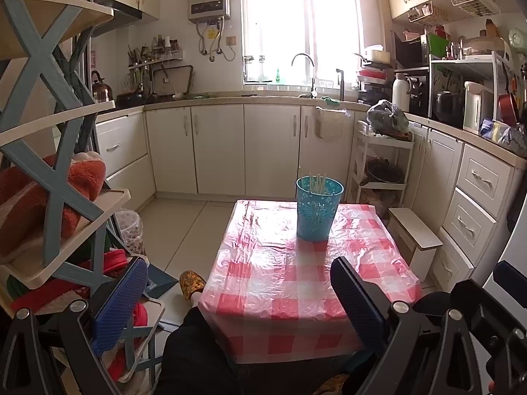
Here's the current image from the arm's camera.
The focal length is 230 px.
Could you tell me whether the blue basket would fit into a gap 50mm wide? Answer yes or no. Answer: No
